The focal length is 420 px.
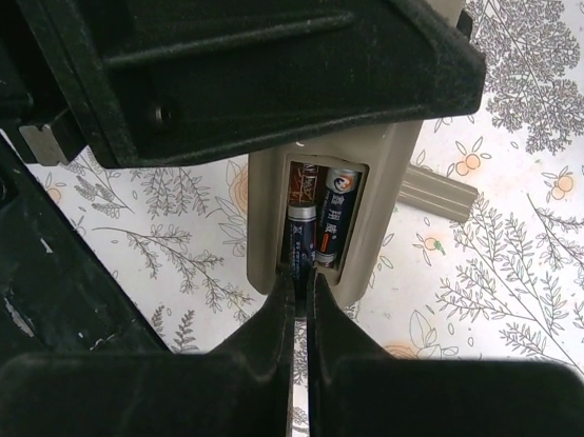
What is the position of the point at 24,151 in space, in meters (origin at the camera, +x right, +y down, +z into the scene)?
(-0.053, -0.013, 0.083)

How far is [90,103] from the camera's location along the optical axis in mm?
82

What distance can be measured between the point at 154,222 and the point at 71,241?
59 millimetres

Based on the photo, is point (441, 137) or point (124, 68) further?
point (441, 137)

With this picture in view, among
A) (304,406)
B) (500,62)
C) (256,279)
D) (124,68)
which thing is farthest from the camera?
(500,62)

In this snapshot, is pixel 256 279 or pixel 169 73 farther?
pixel 256 279

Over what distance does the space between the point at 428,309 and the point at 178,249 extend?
16.6cm

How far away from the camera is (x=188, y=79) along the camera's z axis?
91mm

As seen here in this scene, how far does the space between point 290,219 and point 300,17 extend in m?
0.07

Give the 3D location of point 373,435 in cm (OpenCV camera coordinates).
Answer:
(0.6, 1.6, 3.0)

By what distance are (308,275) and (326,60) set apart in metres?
0.07

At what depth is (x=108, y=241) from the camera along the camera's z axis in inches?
10.78

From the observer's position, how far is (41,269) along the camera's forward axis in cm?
27.9

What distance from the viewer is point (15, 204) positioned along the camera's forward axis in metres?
0.28

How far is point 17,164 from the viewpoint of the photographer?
278 millimetres

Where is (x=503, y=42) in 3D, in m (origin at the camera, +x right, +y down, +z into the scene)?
(0.133, -0.111, 0.257)

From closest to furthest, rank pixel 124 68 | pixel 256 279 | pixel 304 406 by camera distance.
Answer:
1. pixel 124 68
2. pixel 304 406
3. pixel 256 279

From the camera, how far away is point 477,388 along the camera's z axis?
32mm

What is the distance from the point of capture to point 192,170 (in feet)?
0.89

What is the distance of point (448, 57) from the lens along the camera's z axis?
8.7cm

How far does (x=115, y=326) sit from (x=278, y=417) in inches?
10.15

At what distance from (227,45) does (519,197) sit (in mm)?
237

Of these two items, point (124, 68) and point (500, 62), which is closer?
point (124, 68)
